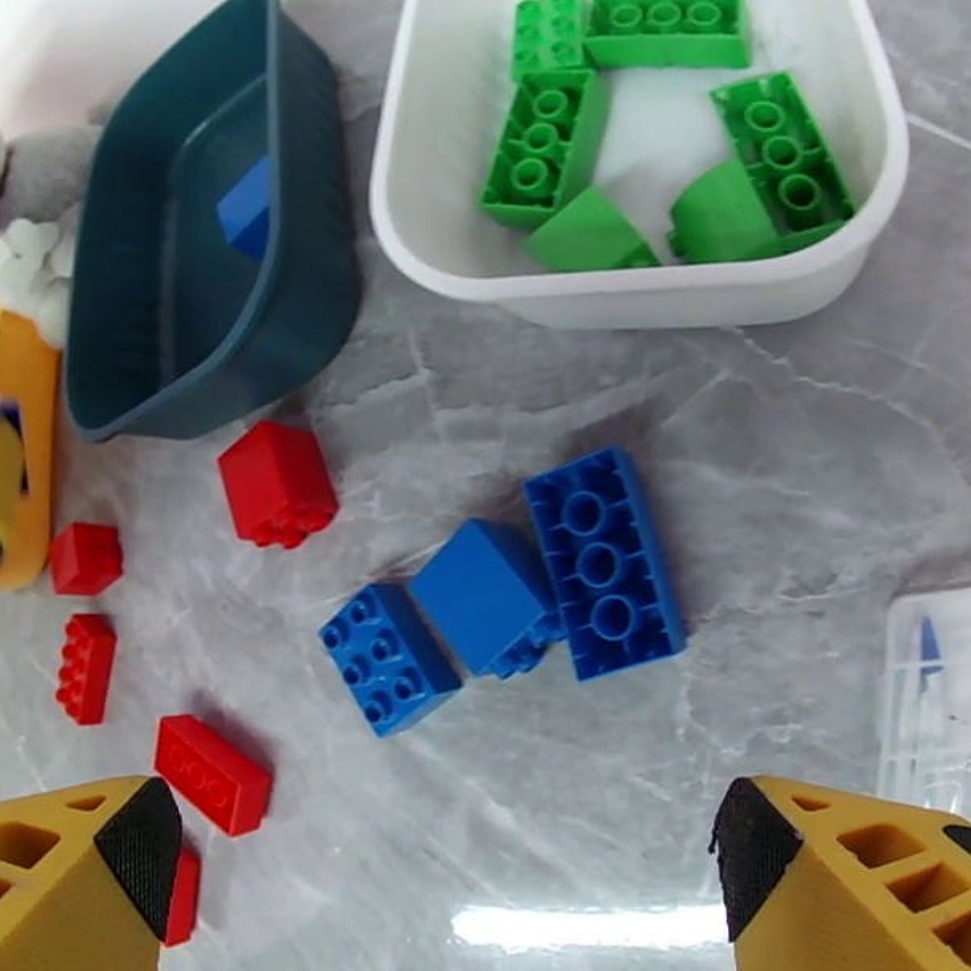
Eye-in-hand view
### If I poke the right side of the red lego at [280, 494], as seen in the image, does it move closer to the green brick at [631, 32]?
no

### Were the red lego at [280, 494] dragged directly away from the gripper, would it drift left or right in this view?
left

